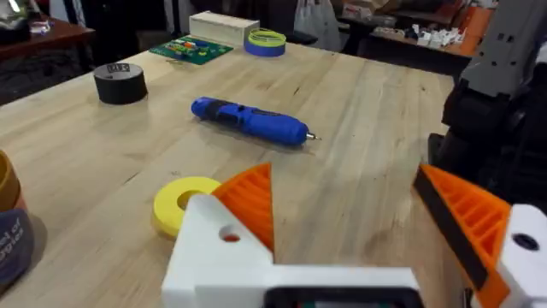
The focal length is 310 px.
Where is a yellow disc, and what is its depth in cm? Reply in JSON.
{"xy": [172, 198], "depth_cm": 36.9}
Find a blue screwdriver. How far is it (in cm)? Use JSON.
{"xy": [274, 127], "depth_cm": 48.7}
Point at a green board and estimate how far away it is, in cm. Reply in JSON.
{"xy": [208, 50], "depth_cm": 83.4}
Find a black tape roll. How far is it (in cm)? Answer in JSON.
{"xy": [120, 84], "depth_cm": 55.1}
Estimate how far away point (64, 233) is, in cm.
33.4
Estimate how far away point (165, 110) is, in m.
0.568
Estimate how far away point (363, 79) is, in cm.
77.9
